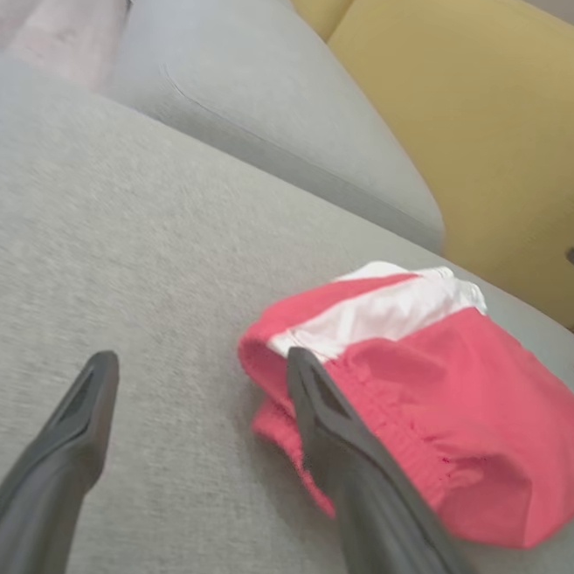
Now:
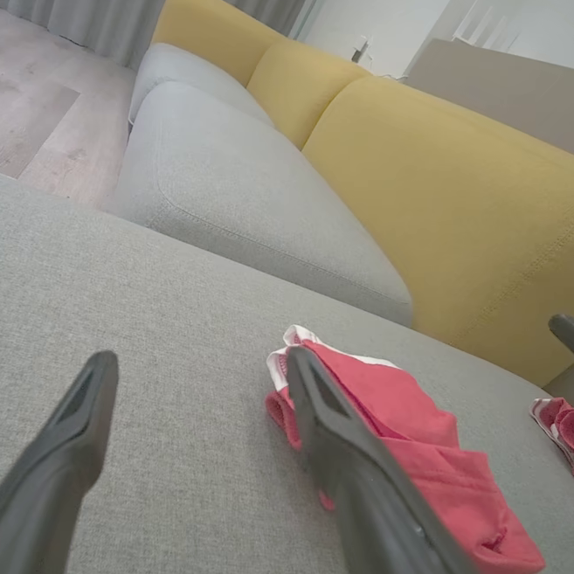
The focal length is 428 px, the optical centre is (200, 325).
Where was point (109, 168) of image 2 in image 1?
[104, 54]
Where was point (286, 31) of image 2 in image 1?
out of view
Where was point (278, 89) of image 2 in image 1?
out of view
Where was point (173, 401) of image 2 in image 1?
[195, 360]
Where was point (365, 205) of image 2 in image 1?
[397, 113]
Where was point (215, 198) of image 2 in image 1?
[234, 89]
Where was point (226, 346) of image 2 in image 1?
[260, 281]
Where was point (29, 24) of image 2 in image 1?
out of view
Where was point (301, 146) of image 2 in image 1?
[327, 37]
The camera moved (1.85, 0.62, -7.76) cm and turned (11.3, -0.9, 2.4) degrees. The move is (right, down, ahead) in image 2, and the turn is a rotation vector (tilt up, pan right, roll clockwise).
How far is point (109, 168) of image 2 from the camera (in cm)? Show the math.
In image 1: (104, 54)
Lens distortion: too large to triangulate
Estimated depth: about 156.5 cm
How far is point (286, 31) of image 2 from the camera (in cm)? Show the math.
In image 1: out of view, so can't triangulate
Estimated depth: about 328.9 cm
